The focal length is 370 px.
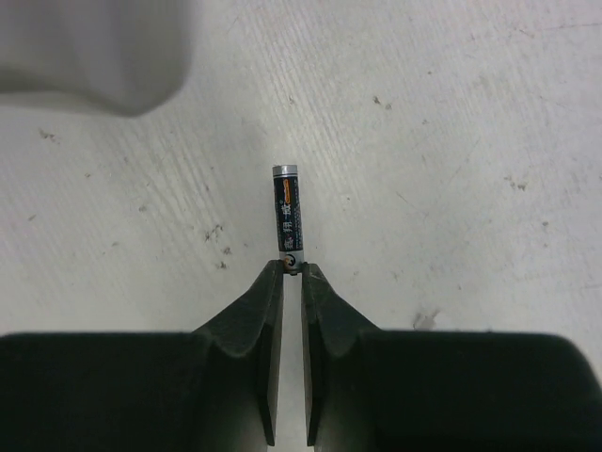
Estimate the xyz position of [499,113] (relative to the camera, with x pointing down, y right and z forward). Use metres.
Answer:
(-0.054, 0.098, 0.180)

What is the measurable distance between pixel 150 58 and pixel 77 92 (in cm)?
3.7

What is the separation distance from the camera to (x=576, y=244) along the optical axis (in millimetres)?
190

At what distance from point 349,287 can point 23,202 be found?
16.0 cm

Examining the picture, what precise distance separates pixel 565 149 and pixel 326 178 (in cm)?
12.2

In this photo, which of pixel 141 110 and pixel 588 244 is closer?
pixel 141 110

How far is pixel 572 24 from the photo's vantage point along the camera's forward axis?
6.95 inches

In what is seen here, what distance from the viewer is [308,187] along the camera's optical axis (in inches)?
7.02

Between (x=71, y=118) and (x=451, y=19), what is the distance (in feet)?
0.601

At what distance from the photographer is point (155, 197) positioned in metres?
0.175

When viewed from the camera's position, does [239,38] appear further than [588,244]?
No

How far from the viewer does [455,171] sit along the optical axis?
18.2 cm

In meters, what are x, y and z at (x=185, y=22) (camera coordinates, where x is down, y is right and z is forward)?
(-0.092, -0.051, 0.166)

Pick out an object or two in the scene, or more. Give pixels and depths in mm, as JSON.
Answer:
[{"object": "slim dark grey battery", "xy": [289, 210], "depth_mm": 148}]

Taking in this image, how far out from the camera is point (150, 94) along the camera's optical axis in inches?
6.65

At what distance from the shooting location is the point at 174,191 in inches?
6.88

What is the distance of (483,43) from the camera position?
0.574 feet
